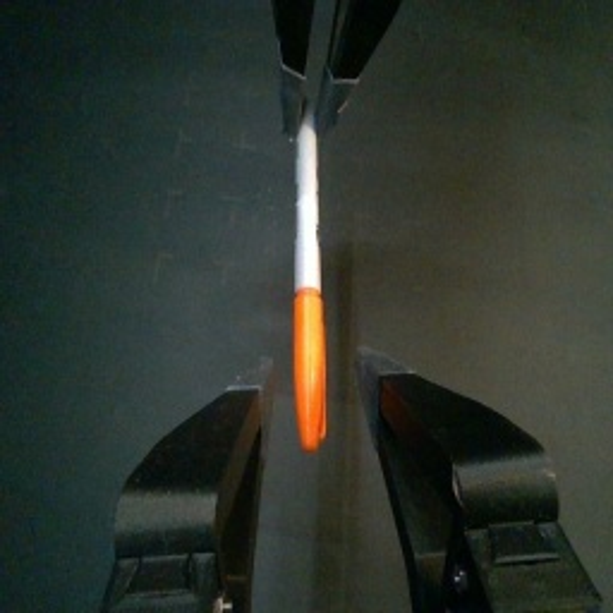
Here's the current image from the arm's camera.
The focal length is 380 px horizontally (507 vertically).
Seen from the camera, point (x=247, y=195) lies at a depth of 13in.
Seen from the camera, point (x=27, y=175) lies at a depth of 13in.
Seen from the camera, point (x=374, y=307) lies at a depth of 12in.
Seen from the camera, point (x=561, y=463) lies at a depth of 10in.
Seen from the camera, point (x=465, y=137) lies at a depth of 13in.
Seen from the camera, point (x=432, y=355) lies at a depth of 11in.
